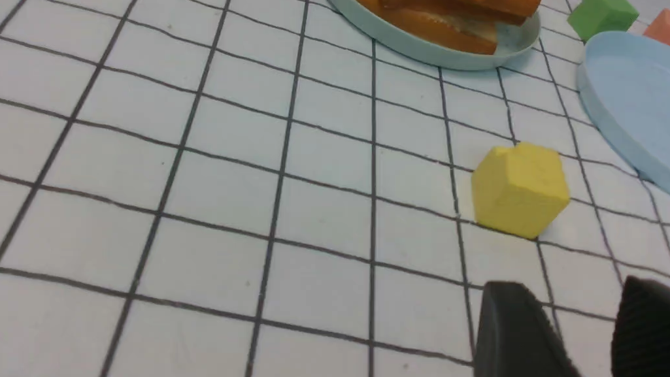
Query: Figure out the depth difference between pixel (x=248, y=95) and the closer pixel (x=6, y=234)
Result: 4.4 inches
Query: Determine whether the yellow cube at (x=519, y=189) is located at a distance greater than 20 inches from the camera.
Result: no
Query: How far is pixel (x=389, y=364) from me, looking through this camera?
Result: 9.9 inches
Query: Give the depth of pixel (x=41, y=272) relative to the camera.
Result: 8.2 inches
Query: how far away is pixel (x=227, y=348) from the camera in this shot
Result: 8.7 inches
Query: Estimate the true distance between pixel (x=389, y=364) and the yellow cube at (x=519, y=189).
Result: 4.2 inches
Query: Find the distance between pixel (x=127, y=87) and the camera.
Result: 11.1 inches
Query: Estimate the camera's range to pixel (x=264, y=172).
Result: 11.4 inches
